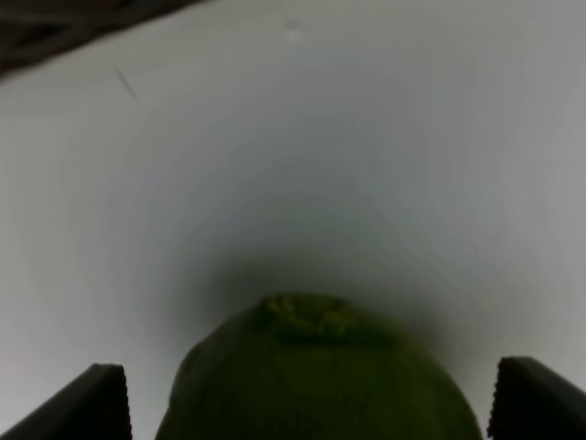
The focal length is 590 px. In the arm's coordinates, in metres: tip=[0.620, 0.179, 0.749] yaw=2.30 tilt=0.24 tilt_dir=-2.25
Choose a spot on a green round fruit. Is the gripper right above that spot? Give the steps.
Green round fruit: pixel (313, 389)
Spot straight below the gripper: (310, 381)
Offset right in the image ≈ 0.001 m
Offset up in the image ≈ 0.007 m
Image right, in the arm's axes = (cos(yaw), sin(yaw)) = (cos(2.30), sin(2.30)) = (-0.666, 0.746)
Image up, in the arm's axes = (-sin(yaw), cos(yaw)) = (-0.746, -0.666)
Move = offset right · image right + offset up · image up = 0.001 · (-0.666, 0.746) + 0.007 · (-0.746, -0.666) = (-0.006, -0.004) m
New position = tip + move = (0.620, 0.179) + (-0.006, -0.004) = (0.614, 0.175) m
Distance to move = √((-0.006)² + (-0.004)²) = 0.007 m
Lined up (within 0.02 m)? 0.007 < 0.02, so yes
